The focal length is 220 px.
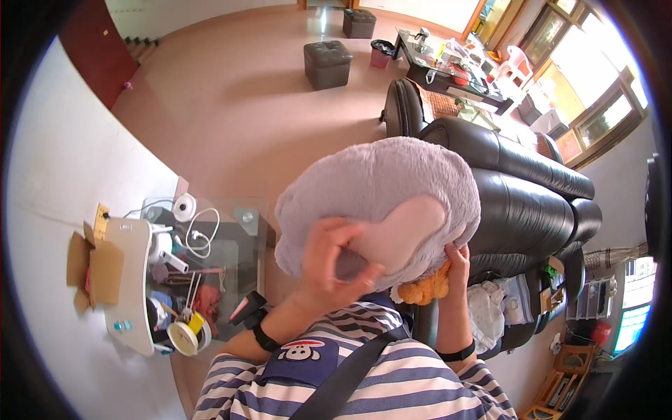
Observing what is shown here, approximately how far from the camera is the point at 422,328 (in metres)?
0.739

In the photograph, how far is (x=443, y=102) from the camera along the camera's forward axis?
4.260 ft

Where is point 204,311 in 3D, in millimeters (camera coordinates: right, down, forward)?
(-616, 488, 803)

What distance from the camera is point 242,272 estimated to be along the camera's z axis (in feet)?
6.567

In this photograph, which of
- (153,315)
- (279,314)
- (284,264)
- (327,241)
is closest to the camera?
(327,241)

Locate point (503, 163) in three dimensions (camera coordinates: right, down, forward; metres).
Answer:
(0.688, -0.186, 0.654)

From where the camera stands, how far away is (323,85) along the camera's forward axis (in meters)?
1.683

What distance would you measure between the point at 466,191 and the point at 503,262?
3.235ft

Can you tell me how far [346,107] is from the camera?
1.792 m

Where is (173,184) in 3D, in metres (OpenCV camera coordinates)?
(-1.098, -0.171, 1.165)

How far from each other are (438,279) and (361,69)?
2186mm

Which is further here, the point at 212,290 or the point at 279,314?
the point at 212,290

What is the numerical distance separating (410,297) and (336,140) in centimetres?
156.6

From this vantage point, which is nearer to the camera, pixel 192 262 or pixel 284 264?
pixel 284 264

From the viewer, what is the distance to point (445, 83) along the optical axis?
172.1 cm

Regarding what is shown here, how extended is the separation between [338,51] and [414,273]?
5.985ft

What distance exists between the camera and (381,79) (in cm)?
192.1

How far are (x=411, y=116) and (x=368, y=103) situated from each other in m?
0.870

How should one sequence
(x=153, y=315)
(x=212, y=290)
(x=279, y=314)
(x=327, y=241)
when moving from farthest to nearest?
(x=212, y=290) > (x=153, y=315) > (x=279, y=314) > (x=327, y=241)

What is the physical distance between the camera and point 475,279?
34.22 inches

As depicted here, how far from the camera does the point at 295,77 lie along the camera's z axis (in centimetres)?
174.4

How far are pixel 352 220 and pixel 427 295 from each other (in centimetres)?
20.4

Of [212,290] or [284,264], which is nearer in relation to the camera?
[284,264]
